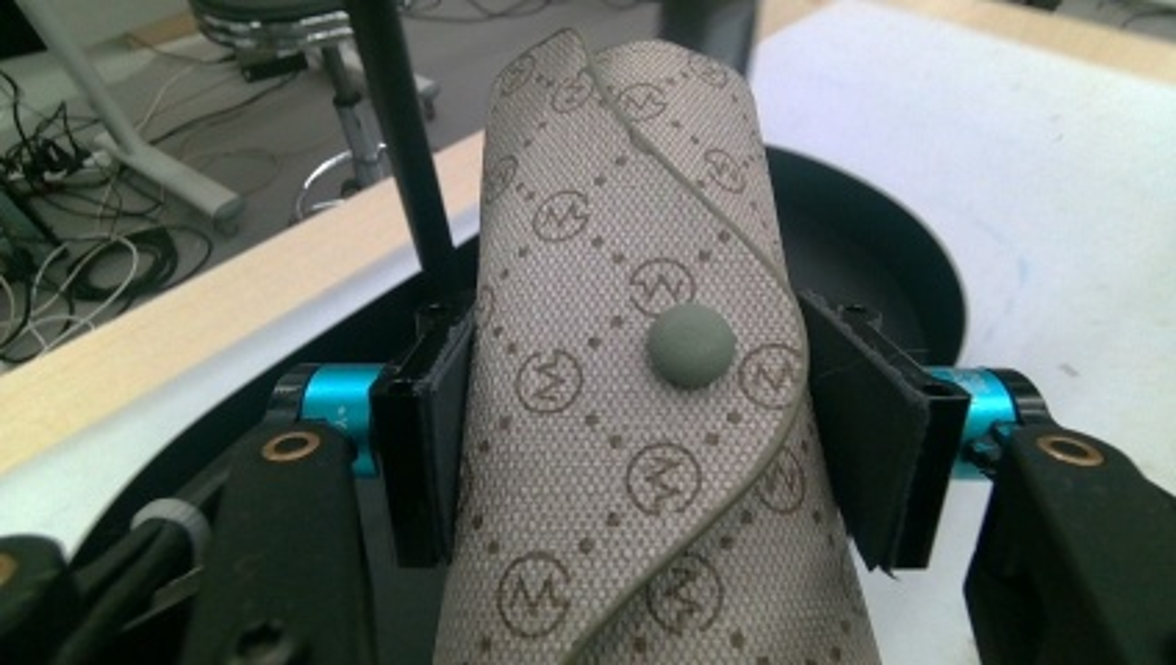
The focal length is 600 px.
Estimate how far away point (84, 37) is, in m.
1.233
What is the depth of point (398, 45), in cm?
14.2
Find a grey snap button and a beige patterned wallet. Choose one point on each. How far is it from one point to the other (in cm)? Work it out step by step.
Grey snap button: pixel (692, 336), depth ≈ 8.1 cm
Beige patterned wallet: pixel (655, 552), depth ≈ 7.4 cm
Offset across the image ≈ 2.7 cm
Depth offset = 8.1 − 7.4 = 0.7 cm
Straight-line distance = √(offset across the image² + depth offset²) = √(2.7² + 0.7²) = 2.8 cm
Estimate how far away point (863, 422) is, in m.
0.082
